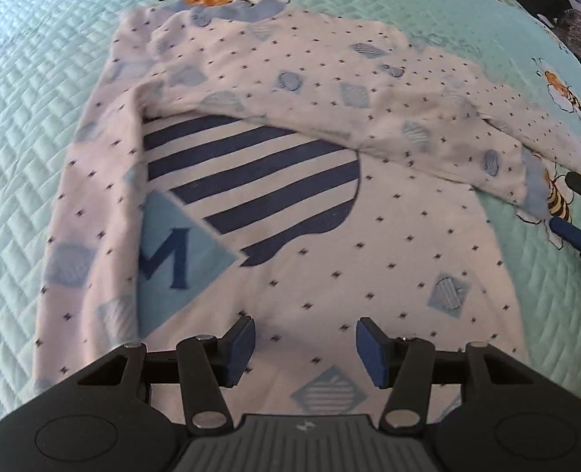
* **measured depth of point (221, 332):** 0.156 meters
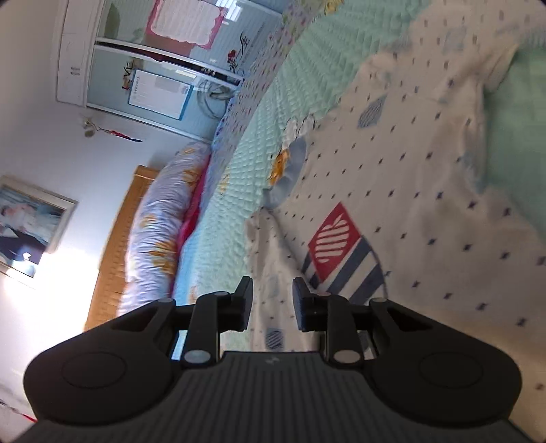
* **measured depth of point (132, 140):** 2.054 meters
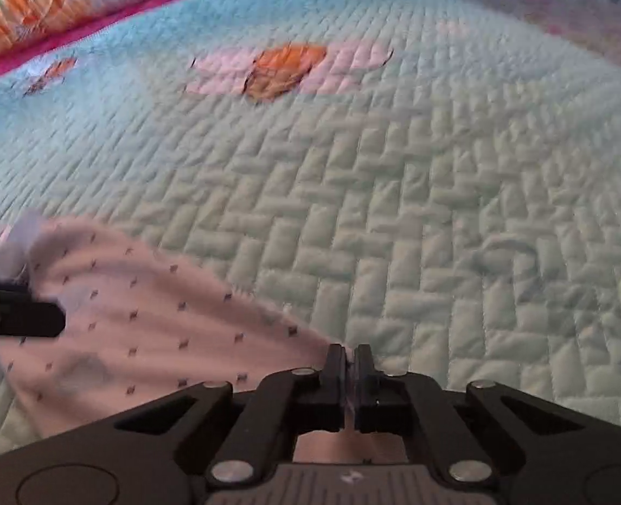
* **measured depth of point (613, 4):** 0.696 meters
